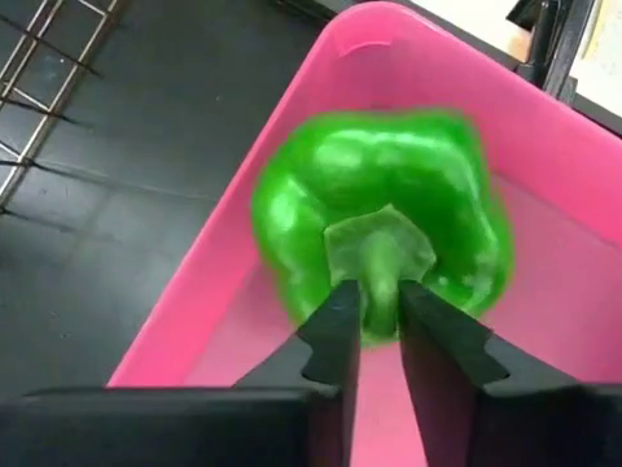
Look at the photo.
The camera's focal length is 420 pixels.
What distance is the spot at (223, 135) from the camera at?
19.9 cm, roughly.
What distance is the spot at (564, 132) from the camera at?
12.2 cm, roughly.
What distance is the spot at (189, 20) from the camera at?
20.1 cm, roughly.
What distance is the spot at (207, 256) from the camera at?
13.7 cm, roughly.
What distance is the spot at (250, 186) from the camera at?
13.4 cm, roughly.
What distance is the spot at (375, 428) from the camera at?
18.6 cm, roughly.
